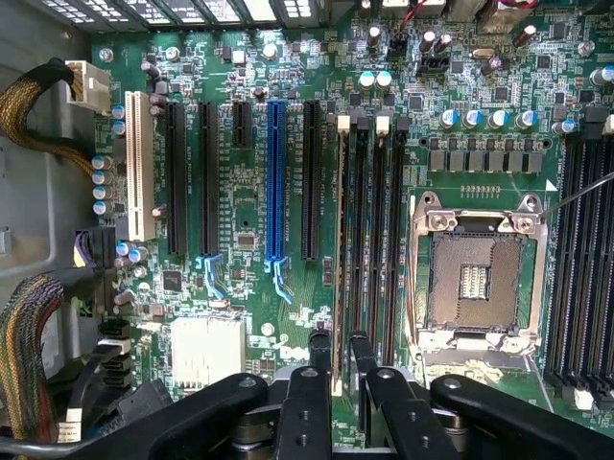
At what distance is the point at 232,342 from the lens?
0.752 feet

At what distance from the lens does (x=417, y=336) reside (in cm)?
22.2

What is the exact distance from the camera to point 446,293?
0.219 m

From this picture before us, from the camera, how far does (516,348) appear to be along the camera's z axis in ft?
0.705

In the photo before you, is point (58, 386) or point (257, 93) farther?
point (58, 386)

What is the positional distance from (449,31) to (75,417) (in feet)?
0.955

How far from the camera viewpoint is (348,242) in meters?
0.221

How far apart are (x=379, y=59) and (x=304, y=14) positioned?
0.047m

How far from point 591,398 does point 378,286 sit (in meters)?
0.128

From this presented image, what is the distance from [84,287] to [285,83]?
0.151 meters

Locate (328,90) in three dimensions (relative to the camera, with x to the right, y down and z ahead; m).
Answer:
(0.013, -0.082, 0.215)

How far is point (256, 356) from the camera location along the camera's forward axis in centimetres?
23.7

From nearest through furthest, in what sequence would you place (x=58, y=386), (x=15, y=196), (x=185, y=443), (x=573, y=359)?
(x=185, y=443) → (x=15, y=196) → (x=573, y=359) → (x=58, y=386)

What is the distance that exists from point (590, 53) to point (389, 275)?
160 mm

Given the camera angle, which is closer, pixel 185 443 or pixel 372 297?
pixel 185 443

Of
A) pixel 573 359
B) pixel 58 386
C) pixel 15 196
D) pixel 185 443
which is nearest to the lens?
pixel 185 443

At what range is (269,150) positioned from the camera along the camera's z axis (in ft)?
0.698

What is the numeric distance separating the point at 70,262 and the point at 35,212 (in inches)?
1.46

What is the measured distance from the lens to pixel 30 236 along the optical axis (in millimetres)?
197

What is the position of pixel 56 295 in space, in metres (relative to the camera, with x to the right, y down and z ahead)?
(-0.112, 0.027, 0.167)

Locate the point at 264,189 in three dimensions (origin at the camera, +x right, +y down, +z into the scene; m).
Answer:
(-0.025, -0.027, 0.225)

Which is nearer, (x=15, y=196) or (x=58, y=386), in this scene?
(x=15, y=196)

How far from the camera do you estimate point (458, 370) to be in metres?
0.223
